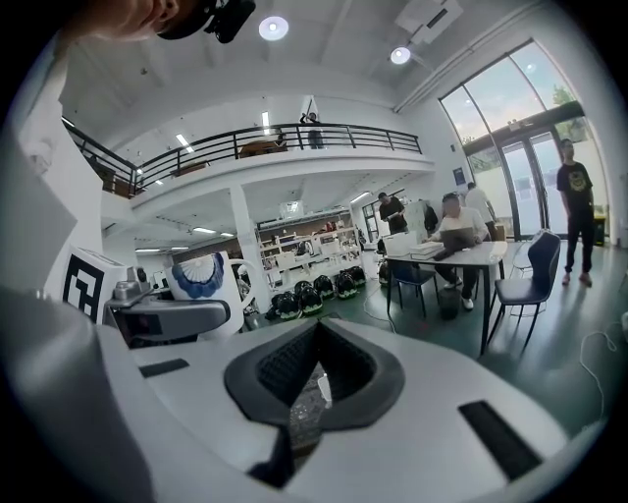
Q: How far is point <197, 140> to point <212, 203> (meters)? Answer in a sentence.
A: Point <212, 203> lies at a distance from point <197, 140> of about 1.55 m.
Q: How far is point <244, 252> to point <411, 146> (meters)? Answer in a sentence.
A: Point <411, 146> lies at a distance from point <244, 252> of about 5.51 m.
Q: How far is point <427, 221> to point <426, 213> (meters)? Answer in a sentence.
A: Point <426, 213> lies at a distance from point <427, 221> of about 0.26 m.
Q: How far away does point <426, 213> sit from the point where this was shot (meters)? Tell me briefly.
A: By my estimate, point <426, 213> is 3.91 m from the camera.
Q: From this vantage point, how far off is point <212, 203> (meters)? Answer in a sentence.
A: In this image, the depth of point <212, 203> is roughly 3.26 m.
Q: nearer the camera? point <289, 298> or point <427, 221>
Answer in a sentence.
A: Out of point <289, 298> and point <427, 221>, closest to the camera is point <289, 298>.
